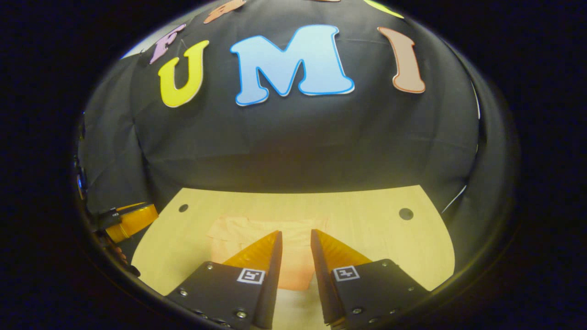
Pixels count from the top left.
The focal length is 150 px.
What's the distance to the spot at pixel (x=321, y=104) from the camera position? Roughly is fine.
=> 0.38 meters
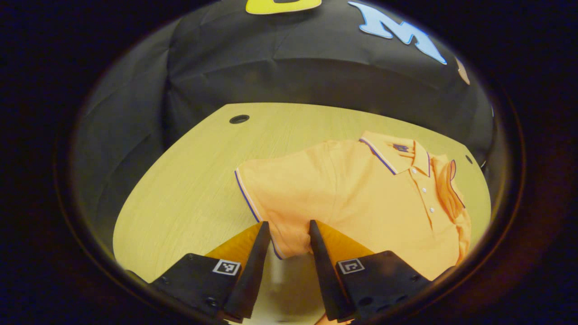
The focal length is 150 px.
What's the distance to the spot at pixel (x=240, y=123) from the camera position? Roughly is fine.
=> 0.35 meters
